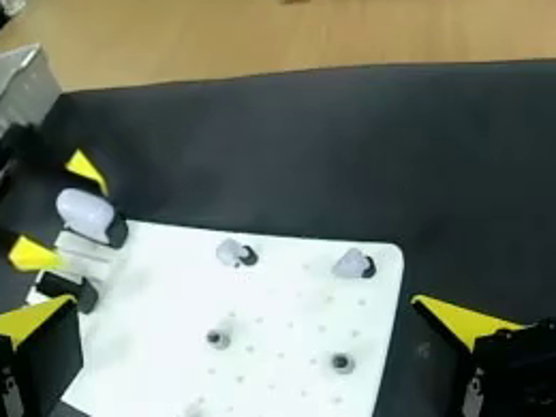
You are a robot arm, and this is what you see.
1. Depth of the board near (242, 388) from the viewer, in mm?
258
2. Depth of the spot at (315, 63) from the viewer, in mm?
1604
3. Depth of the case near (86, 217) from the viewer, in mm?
327
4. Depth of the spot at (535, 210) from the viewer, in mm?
259
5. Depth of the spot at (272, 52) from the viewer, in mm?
1737
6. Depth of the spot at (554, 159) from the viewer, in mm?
271
